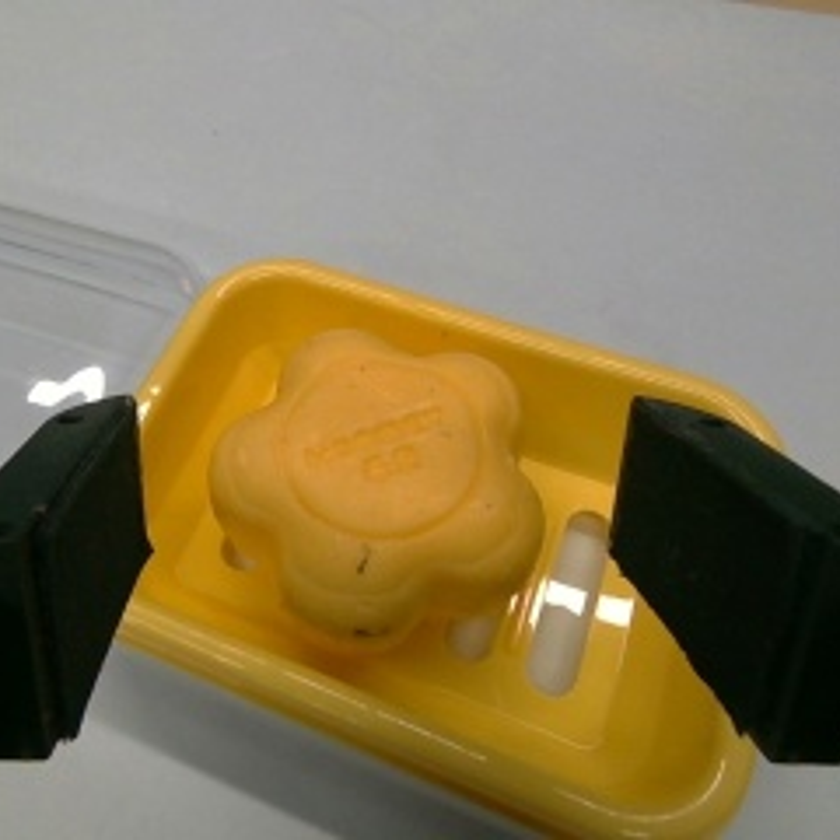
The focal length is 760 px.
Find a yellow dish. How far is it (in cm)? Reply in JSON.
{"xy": [610, 761], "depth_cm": 14.2}
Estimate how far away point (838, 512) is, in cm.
7.1
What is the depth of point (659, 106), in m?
0.251
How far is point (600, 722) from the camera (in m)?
0.150
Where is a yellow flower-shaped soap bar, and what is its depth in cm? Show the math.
Location: (372, 495)
Endpoints: (233, 539), (516, 426)
Size in pixels = √((516 − 233)² + (539 − 426)²) = 305 px
True size ≈ 5.8 cm
Depth = focal length × true size / size in pixels = 760 × 5.8 / 305 = 14.5 cm
